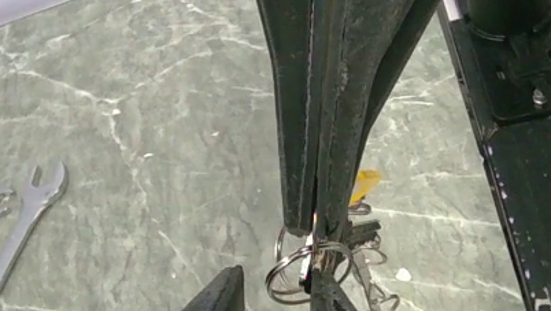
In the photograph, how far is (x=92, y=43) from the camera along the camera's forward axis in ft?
2.187

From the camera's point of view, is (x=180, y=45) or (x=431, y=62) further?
(x=180, y=45)

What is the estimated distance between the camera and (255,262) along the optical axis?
449 mm

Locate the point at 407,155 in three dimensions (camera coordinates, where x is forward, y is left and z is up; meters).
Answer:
(0.454, -0.102, 0.000)

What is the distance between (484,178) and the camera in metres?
0.422

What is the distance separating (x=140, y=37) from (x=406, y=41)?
0.533m

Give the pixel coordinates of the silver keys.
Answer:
[384,295]

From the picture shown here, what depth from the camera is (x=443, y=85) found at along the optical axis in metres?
0.478

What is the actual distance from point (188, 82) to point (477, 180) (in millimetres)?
292

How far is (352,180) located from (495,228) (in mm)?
305

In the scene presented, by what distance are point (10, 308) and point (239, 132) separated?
0.816 ft

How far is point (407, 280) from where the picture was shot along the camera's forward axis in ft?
1.314

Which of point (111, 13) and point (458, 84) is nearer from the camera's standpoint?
point (458, 84)

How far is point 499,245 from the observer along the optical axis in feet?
1.284

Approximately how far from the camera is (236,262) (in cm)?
45.4

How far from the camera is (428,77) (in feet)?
1.599

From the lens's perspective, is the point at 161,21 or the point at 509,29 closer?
the point at 509,29

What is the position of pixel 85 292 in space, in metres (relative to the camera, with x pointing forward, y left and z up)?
(0.488, 0.157, -0.114)

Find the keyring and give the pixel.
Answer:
(303, 269)
